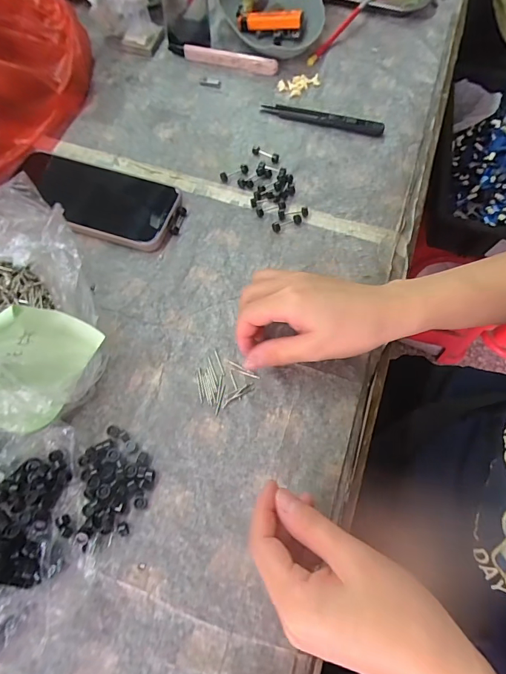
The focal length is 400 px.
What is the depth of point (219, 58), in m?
0.480
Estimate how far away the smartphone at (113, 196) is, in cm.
38.4
